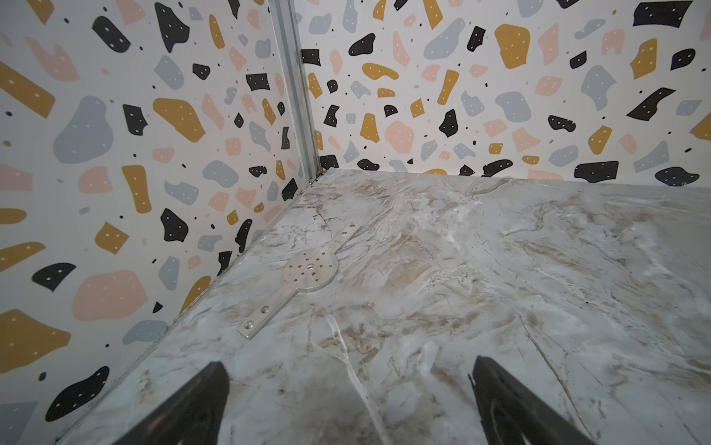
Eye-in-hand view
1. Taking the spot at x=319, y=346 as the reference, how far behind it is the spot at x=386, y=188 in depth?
I'd say 0.223 m.
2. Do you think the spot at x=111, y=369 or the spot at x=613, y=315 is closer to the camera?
The spot at x=613, y=315 is closer.
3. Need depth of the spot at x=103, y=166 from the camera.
It's about 0.241 m away.
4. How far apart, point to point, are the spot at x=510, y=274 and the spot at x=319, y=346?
Straight line: 0.215 m.
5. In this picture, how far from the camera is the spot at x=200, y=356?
0.234 m or so.
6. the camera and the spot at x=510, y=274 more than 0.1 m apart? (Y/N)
Y
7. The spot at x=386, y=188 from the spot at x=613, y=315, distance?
About 0.320 m, straight-line.
